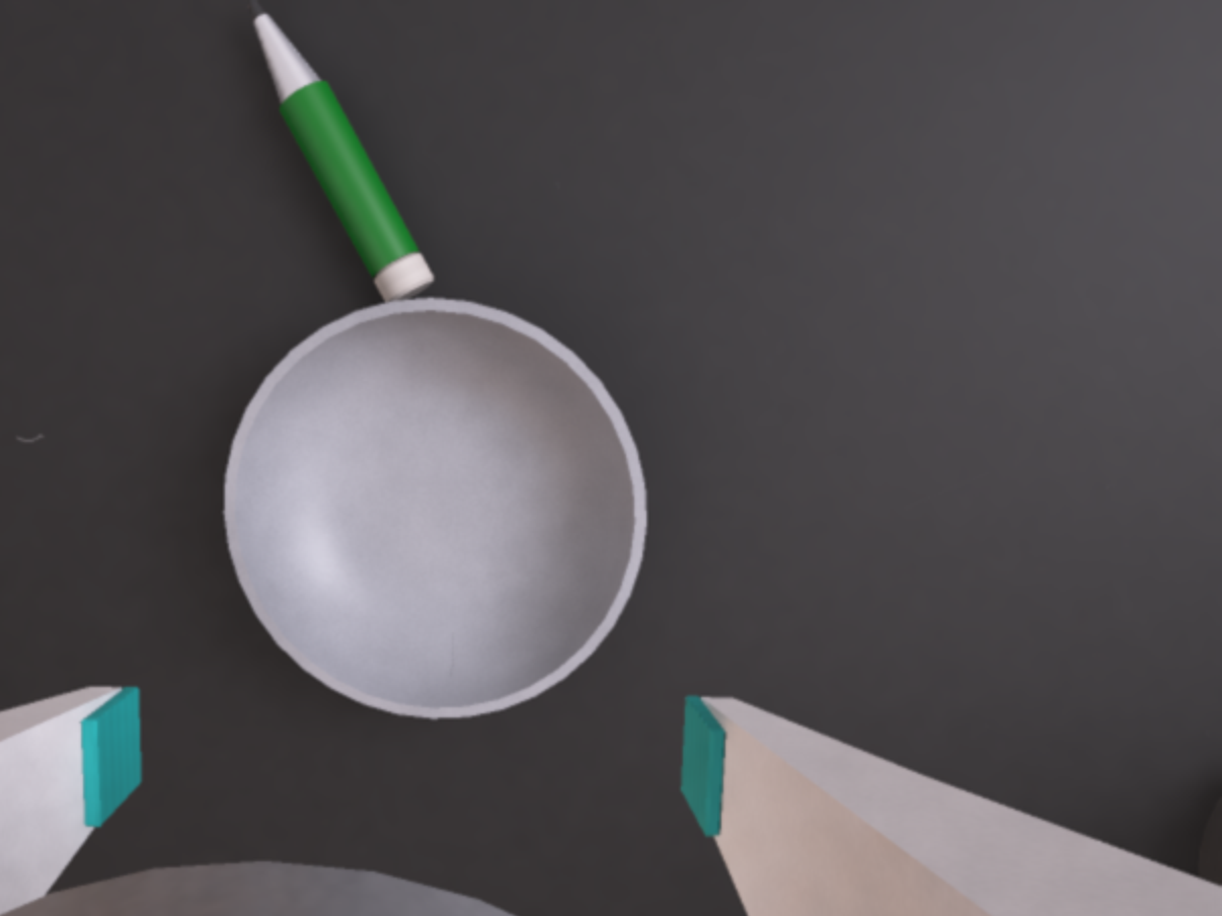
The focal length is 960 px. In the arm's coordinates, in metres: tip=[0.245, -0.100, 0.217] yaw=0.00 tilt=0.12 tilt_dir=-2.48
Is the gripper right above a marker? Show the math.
Marker: at (343, 167)
Where the gripper would land: (486, 557)
Offset right in the picture ≈ -0.040 m
Offset up in the picture ≈ 0.107 m
Picture right, in the arm's axes = (cos(yaw), sin(yaw)) = (cos(0.00), sin(0.00)) = (1.000, 0.000)
Picture up, in the arm's axes = (-sin(yaw), cos(yaw)) = (0.000, 1.000)
Move = offset right × picture right + offset up × picture up = -0.040 × (1.000, 0.000) + 0.107 × (0.000, 1.000) = (-0.040, 0.107) m
New position = tip + move = (0.245, -0.100) + (-0.040, 0.107) = (0.205, 0.007) m
Distance to move = √((-0.040)² + 0.107²) = 0.114 m
Lined up (within 0.02 m)? 0.114 ≥ 0.02, so no
